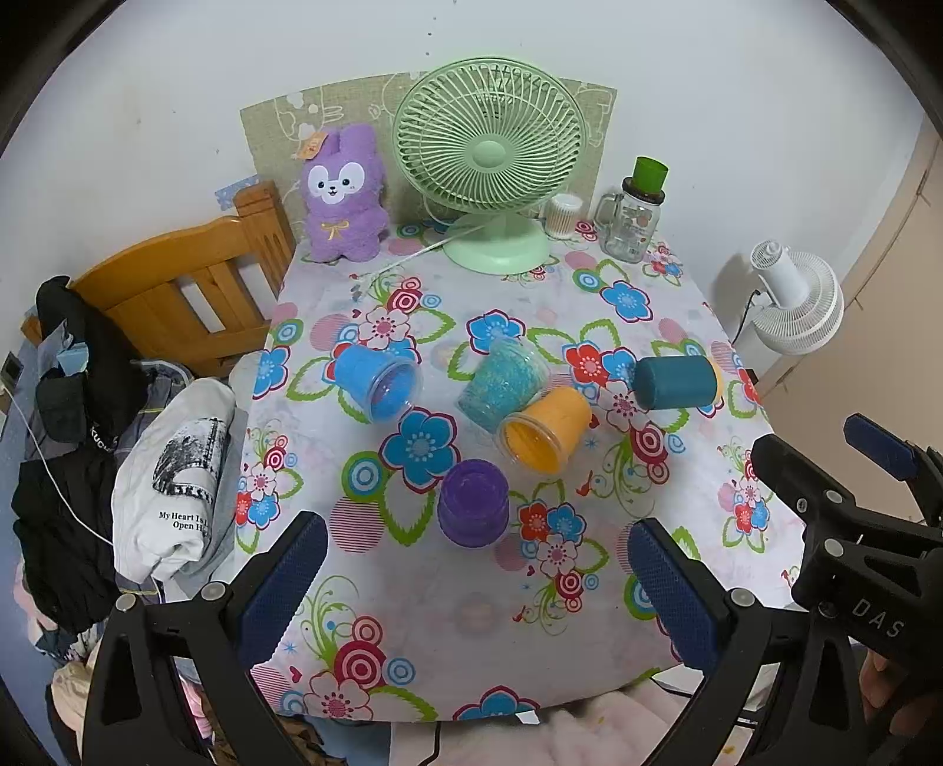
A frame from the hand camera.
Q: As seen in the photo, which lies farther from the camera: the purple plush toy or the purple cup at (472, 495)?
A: The purple plush toy
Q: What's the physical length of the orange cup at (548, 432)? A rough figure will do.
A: About 0.09 m
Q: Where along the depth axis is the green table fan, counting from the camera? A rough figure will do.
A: About 0.29 m
